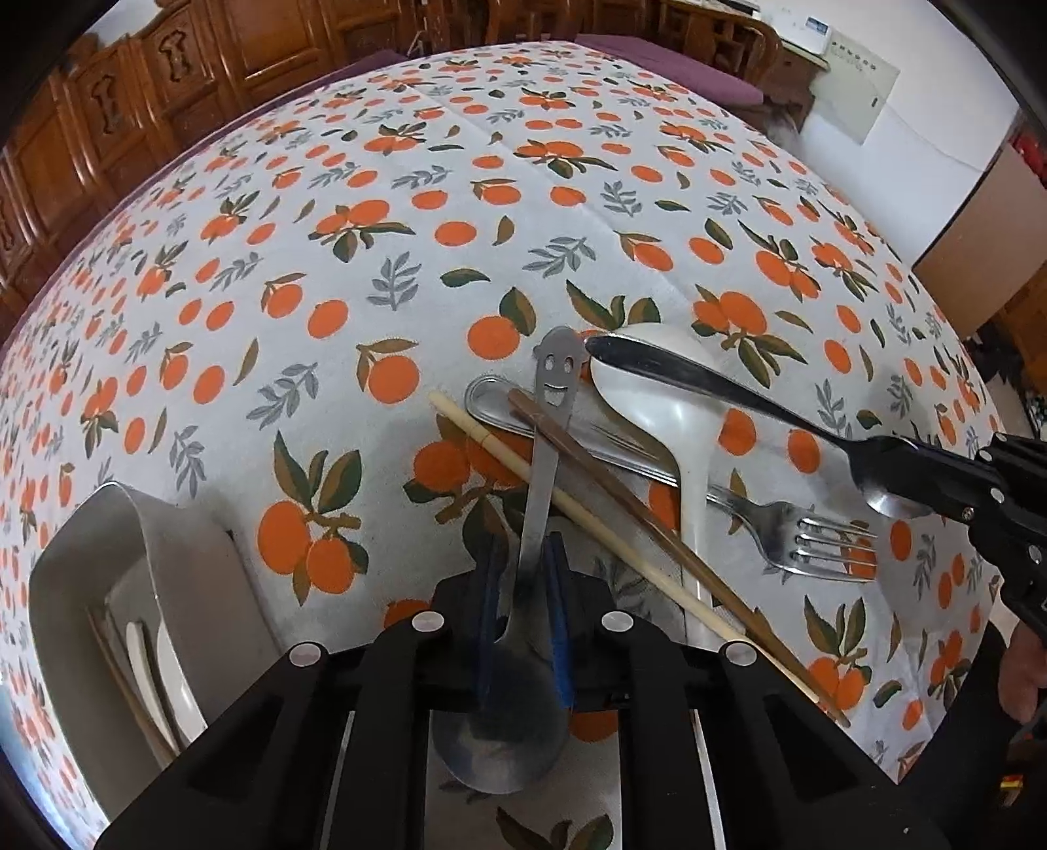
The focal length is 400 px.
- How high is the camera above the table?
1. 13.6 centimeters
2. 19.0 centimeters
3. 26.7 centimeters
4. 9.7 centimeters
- 1. 13.6 centimeters
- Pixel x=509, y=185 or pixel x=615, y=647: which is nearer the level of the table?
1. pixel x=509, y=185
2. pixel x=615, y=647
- 1. pixel x=509, y=185
